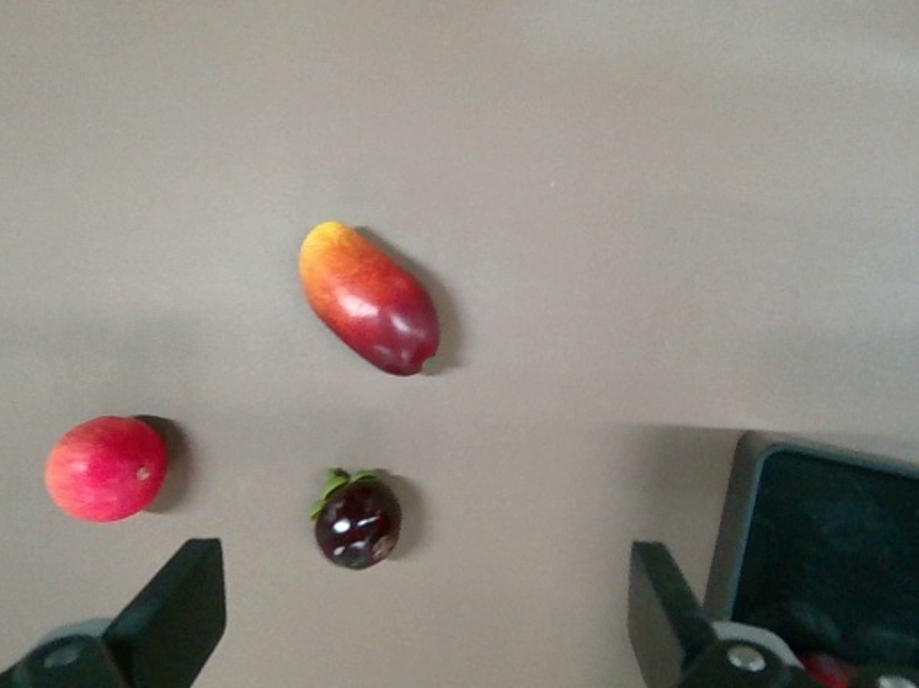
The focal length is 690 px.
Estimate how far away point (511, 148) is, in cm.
47.9
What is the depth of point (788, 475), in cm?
44.0
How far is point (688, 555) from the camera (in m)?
0.457
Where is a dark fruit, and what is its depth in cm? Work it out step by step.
Pixel: (356, 523)
Endpoints: (322, 554), (395, 496)
Size in the image = sqrt((395 - 322)^2 + (554 - 496)^2) = 93 px
Actual size: about 6.0 cm
Distance from the camera = focal length * actual size / size in the image = 690 * 6.0 / 93 = 44.5 cm
